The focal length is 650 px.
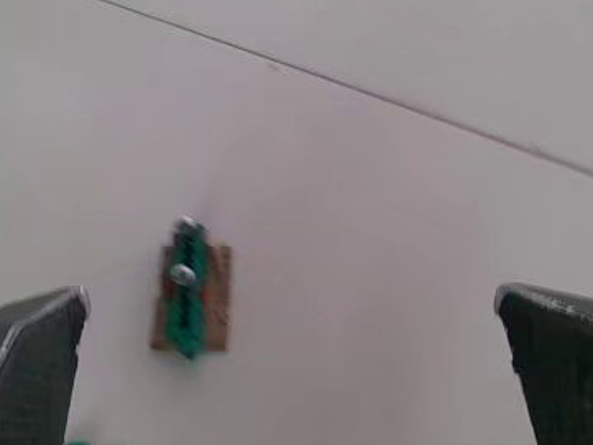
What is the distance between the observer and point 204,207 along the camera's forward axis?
0.761 feet

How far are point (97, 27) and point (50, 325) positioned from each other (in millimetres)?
240

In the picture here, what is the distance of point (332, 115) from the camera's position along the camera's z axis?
0.837ft

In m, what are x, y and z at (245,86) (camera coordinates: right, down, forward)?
(-0.022, -0.056, 0.266)

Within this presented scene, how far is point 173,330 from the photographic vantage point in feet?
0.65

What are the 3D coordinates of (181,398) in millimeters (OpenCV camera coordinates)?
(-36, 55, 193)

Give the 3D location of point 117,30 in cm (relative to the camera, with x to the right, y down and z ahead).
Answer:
(-8.1, -8.7, 28.8)

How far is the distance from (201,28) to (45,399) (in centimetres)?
23.4

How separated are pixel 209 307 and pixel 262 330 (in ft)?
0.06

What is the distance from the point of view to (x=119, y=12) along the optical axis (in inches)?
11.58

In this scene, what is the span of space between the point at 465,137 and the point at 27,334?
7.99 inches

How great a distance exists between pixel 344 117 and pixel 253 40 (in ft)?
0.19

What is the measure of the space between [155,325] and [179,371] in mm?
17

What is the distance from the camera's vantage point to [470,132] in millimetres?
249

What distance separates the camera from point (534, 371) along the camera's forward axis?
0.09 meters

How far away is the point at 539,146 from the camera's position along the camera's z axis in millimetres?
243

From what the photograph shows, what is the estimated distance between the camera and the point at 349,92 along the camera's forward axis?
26.1 centimetres

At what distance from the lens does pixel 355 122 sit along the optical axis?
0.831 feet
